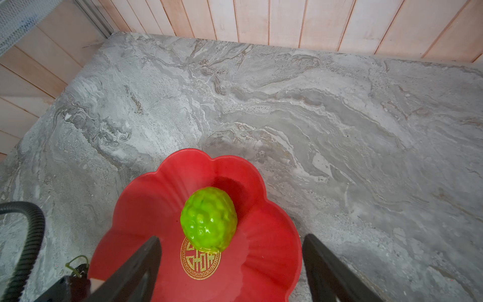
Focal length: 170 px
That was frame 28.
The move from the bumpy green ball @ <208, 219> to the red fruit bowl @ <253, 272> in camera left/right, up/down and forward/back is 5 cm right, 7 cm down and 3 cm forward.
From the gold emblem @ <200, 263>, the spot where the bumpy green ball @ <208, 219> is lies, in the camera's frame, 2 cm right, 8 cm up and 5 cm back.
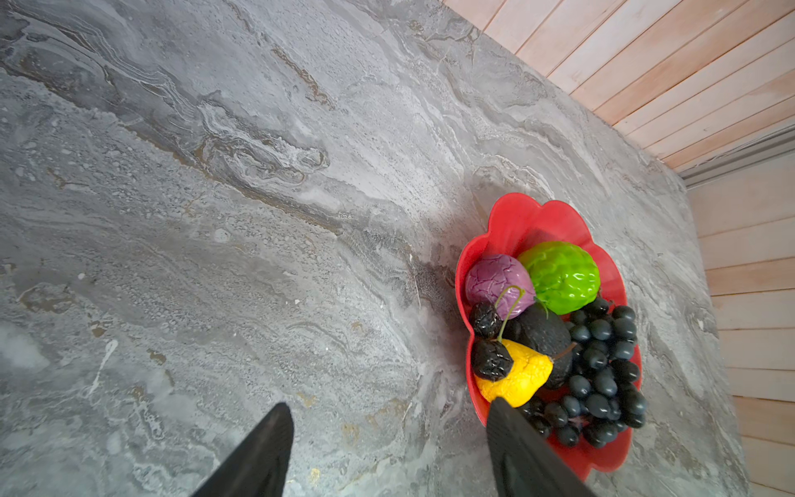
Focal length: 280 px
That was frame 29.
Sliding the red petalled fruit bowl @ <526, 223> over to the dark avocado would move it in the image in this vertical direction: down.
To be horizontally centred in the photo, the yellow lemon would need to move left.
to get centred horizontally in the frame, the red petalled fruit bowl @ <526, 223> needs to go left.
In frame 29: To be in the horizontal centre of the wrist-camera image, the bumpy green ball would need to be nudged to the left.
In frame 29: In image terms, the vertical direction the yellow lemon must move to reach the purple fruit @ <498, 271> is up.
